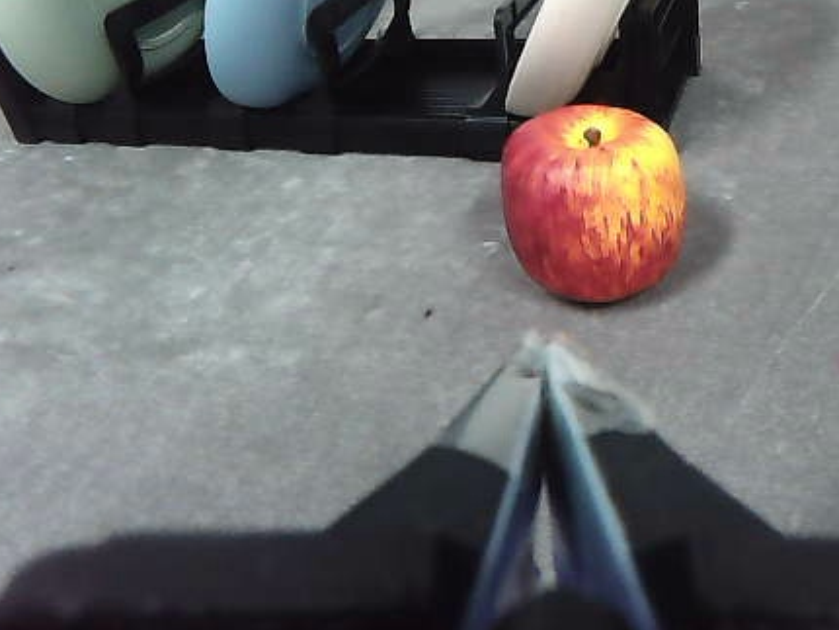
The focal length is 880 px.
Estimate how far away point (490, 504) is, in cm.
8.4
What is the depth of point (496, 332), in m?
0.335
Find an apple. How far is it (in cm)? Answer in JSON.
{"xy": [594, 192], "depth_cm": 30.4}
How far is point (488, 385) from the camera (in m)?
0.113
